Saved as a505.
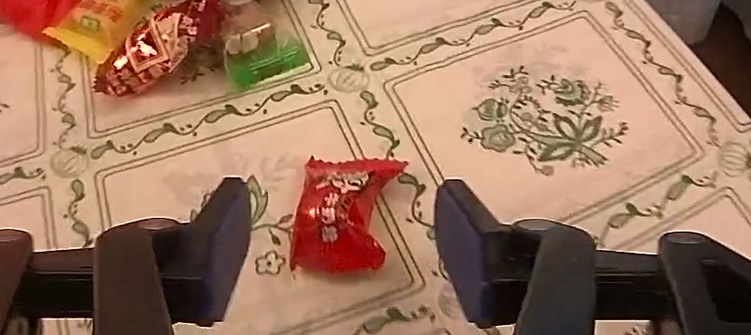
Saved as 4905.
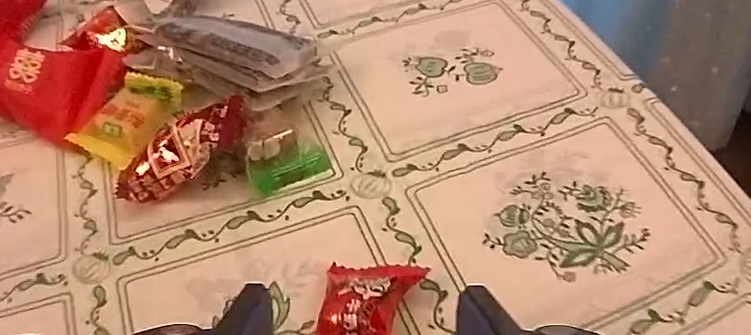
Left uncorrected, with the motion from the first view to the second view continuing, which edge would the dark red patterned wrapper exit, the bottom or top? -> bottom
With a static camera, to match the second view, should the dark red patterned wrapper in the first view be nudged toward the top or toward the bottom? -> toward the bottom
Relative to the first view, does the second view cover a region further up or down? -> up
